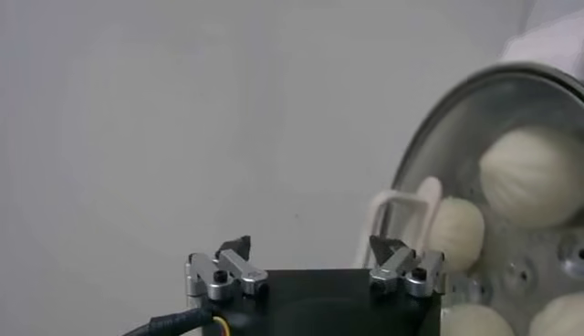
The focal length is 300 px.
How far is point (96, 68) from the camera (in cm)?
52.9
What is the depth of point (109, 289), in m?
0.589
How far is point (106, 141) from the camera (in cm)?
55.0
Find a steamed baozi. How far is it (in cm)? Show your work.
Pixel: (534, 176)
Edges: (531, 126), (531, 228)
Span in pixels = 228 - 126 = 102 px
Actual span ≈ 7.6 cm
Distance from the camera = focal length * actual span / span in pixels = 300 * 7.6 / 102 = 22.4 cm
